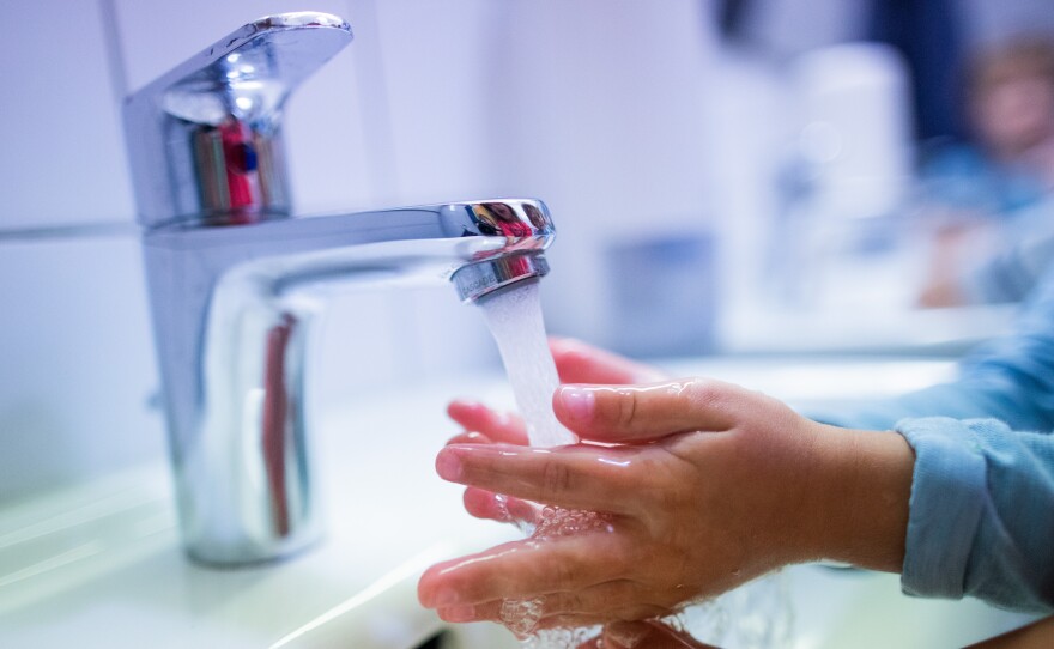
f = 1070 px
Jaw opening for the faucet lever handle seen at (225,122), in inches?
approximately 1.8 in

